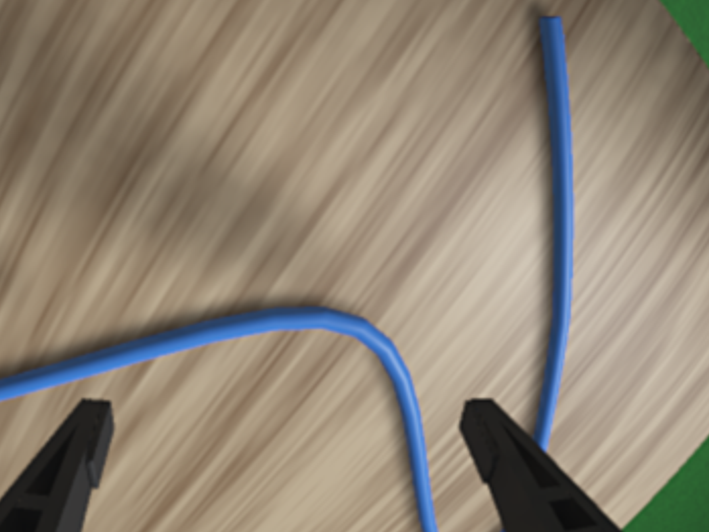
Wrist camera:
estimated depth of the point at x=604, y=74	5.4 inches.
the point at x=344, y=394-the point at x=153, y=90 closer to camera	The point at x=153, y=90.
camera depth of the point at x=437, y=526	7.6 inches.
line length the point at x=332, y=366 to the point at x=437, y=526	3.4 inches.
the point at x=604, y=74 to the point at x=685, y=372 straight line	4.8 inches.
